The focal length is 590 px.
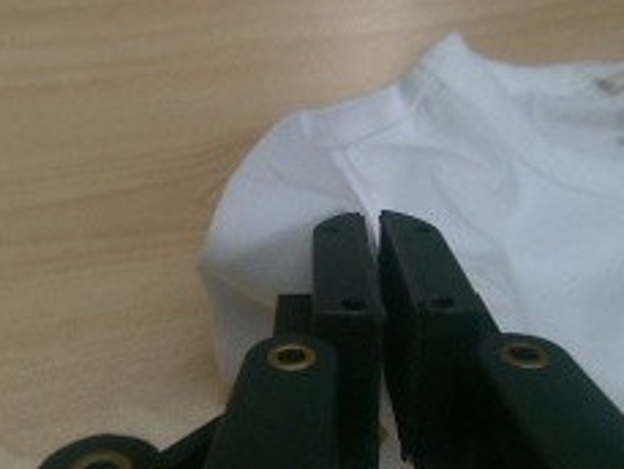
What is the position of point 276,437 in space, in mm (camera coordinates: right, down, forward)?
(-4, 21, 60)

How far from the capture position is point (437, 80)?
0.638ft

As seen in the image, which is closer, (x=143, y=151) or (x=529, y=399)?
(x=529, y=399)

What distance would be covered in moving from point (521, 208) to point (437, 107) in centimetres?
4.2

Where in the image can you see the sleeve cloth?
(276, 216)

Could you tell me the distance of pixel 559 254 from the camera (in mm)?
172

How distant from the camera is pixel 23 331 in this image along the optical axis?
5.38 inches

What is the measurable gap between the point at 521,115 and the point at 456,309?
136mm

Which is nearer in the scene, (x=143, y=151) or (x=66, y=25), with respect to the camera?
(x=143, y=151)

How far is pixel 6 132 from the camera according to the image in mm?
166

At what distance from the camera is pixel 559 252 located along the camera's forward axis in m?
0.172

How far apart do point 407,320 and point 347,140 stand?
10.7cm

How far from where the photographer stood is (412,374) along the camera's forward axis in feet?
0.263

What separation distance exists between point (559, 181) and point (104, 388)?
0.476 feet

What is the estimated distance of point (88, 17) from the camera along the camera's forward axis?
0.646 feet

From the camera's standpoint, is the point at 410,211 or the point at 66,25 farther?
the point at 66,25

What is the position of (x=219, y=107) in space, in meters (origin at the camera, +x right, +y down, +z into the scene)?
(-0.029, -0.040, 0.185)

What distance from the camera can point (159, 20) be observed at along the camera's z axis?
203mm
